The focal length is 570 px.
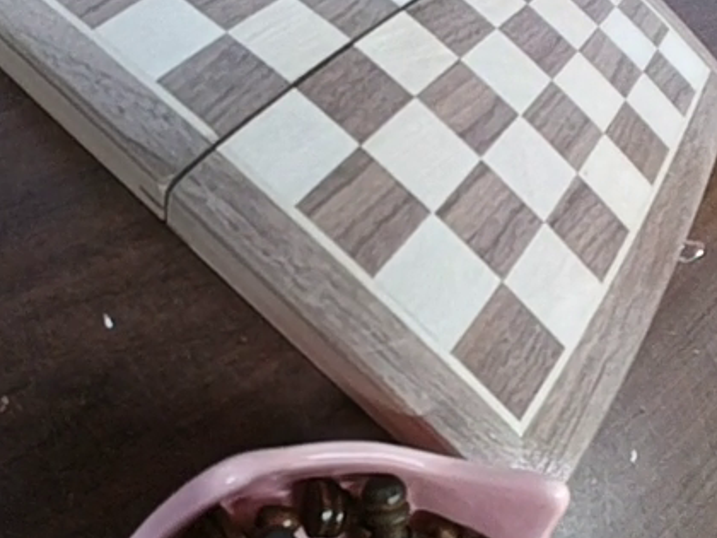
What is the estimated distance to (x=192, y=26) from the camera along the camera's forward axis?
6.67 inches

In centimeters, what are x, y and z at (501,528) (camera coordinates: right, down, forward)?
(3.8, 6.6, 13.4)

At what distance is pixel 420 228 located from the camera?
0.556 ft

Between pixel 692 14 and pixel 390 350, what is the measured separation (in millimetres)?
368

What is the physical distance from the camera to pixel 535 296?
176 mm

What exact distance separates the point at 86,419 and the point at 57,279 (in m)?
0.043

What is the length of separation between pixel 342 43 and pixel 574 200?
0.097 m

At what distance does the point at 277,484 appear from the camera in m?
0.134

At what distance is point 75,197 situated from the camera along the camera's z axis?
0.164 meters

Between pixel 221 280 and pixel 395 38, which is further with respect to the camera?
pixel 395 38

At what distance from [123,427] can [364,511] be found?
0.231 feet

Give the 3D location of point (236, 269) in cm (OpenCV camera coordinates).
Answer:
(-3.3, 0.0, 15.6)

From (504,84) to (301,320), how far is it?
0.121 metres

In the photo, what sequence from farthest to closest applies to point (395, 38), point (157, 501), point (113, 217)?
1. point (395, 38)
2. point (113, 217)
3. point (157, 501)

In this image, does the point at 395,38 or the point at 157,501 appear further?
the point at 395,38

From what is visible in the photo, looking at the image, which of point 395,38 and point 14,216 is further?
point 395,38

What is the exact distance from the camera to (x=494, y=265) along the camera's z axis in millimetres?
174

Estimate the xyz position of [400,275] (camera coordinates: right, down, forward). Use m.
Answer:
(0.012, 0.002, 0.162)

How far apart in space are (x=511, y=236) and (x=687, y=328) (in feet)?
0.388

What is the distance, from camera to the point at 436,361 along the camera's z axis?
0.157 meters

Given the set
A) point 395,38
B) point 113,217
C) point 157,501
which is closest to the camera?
point 157,501

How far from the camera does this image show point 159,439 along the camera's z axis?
0.149 m

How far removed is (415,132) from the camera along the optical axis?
18.2 cm
